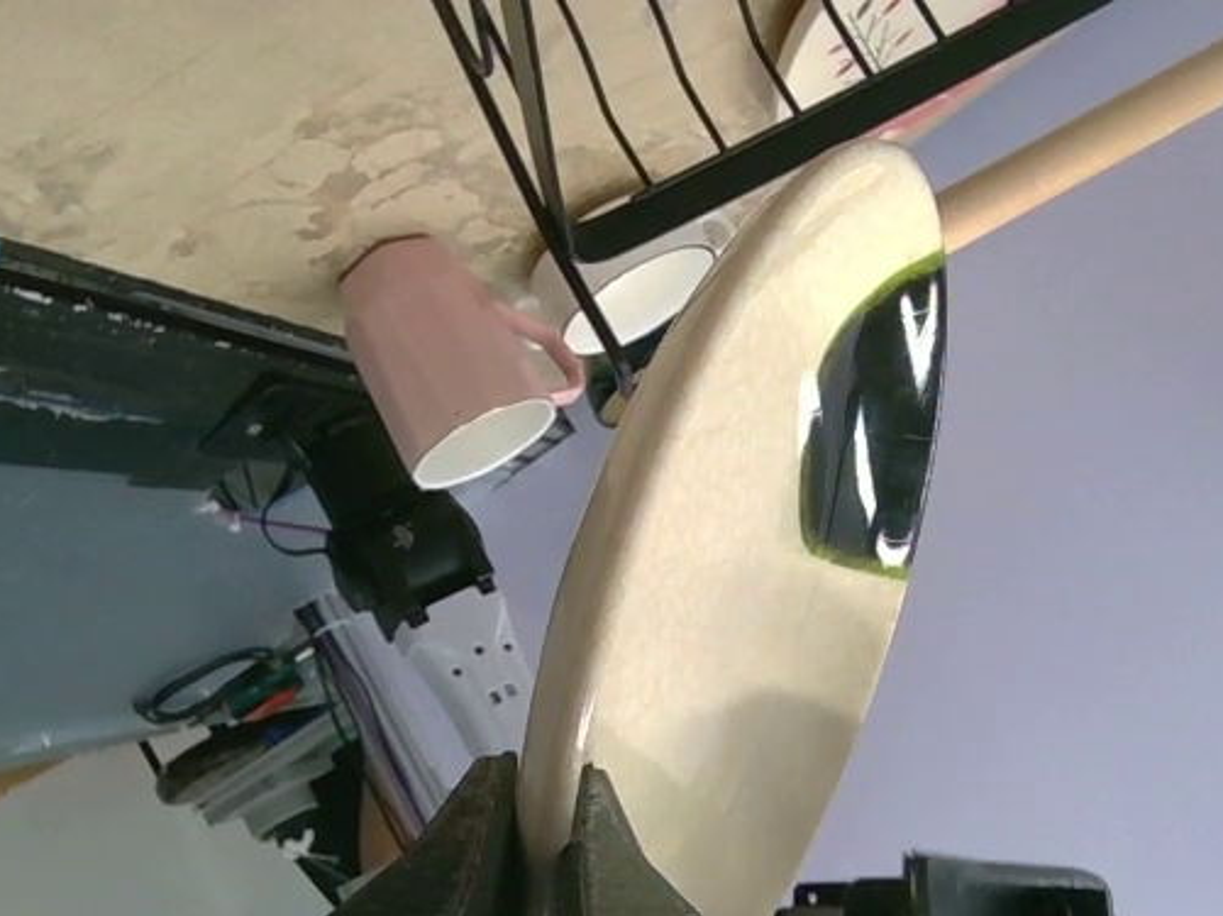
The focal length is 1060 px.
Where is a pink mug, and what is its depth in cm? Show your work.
Position in the image: (467, 401)
Endpoints: (405, 237), (514, 456)
Apparent span = sqrt((514 - 405)^2 + (456 - 237)^2) = 245 px
Real span: about 12.6 cm
Depth = focal length * real span / apparent span = 1060 * 12.6 / 245 = 54.5 cm
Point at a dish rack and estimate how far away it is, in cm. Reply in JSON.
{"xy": [941, 72], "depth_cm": 32.8}
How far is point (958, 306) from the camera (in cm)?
81.8
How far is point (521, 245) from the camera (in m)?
0.61
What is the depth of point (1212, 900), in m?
0.77
